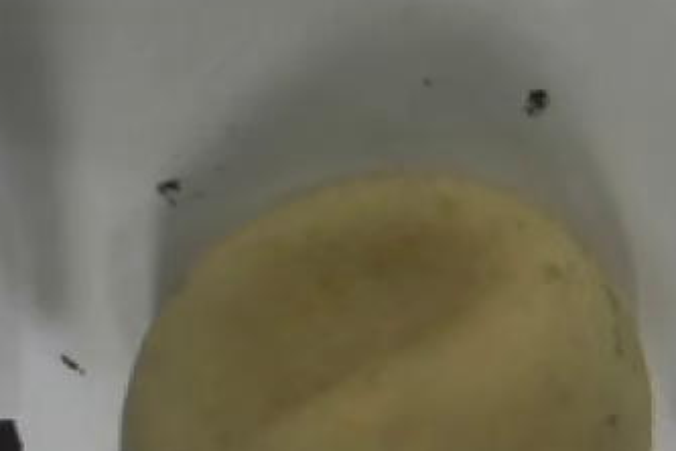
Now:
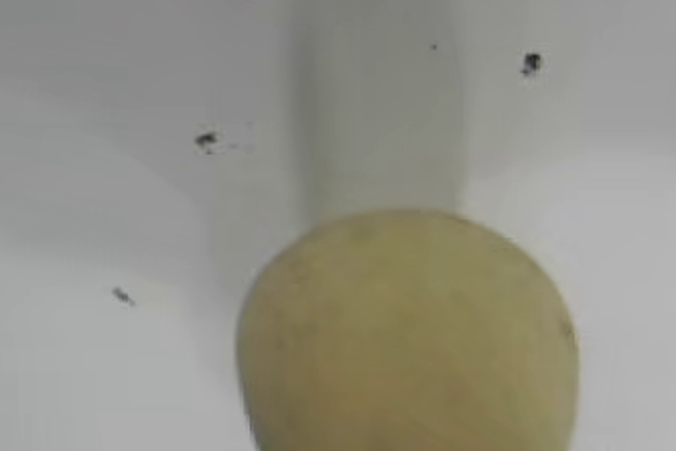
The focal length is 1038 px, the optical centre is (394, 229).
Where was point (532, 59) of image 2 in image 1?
[538, 97]
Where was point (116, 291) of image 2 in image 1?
[71, 355]
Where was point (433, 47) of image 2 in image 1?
[419, 86]
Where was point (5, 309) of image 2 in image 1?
out of view
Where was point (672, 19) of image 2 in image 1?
out of view
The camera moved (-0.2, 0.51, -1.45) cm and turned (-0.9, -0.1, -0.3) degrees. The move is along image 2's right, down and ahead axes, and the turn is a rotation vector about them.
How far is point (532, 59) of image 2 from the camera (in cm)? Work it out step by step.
Match in image 1: (538, 97)
Lens distortion: small
Without the rotation = (538, 97) rotated by (0.9, 0.1, 0.3) degrees = (541, 81)
Disparity in y = 81 - 59 = 22 px
Pixels from centre = 81 - 229 = -148 px
Depth = (focal length * move down - pixels from centre * move ahead) / disparity = (1038 * 0.51 - (-148) * (-1.45)) / 22 = (529.38 - 214.6) / 22 = 314.78 / 22 = 14.3 cm
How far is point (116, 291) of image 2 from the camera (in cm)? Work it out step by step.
Match in image 1: (71, 355)
Lens distortion: small
Without the rotation = (71, 355) rotated by (0.9, 0.1, 0.3) degrees = (73, 337)
Disparity in y = 337 - 291 = 46 px
Pixels from centre = 337 - 229 = 108 px
Depth = (focal length * move down - pixels from centre * move ahead) / disparity = (1038 * 0.51 - 108 * (-1.45)) / 46 = (529.38 - (-156.6)) / 46 = 685.98 / 46 = 14.9 cm
